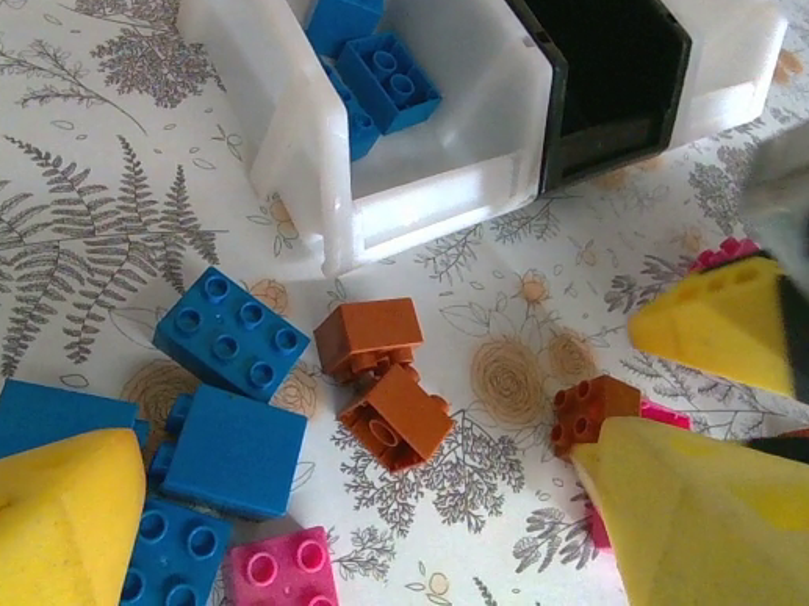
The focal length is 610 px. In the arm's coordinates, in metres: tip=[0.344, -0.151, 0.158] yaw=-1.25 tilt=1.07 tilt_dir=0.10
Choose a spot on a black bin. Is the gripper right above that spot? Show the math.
Black bin: at (587, 11)
Going straight down, the gripper lands at: (224, 538)
Offset right in the image ~ 0.181 m
Offset up in the image ~ 0.291 m
Image right, in the arm's axes = (cos(yaw), sin(yaw)) = (cos(-1.25), sin(-1.25)) = (0.315, -0.949)
Image up, in the arm's axes = (-sin(yaw), cos(yaw)) = (0.949, 0.315)
Move = offset right * image right + offset up * image up = 0.181 * (0.315, -0.949) + 0.291 * (0.949, 0.315) = (0.333, -0.080) m
Goal = tip + move = (0.344, -0.151) + (0.333, -0.080) = (0.677, -0.231) m
Distance to move = sqrt(0.333**2 + (-0.080)**2) = 0.342 m
Lined up (within 0.02 m)? 0.342 >= 0.02, so no
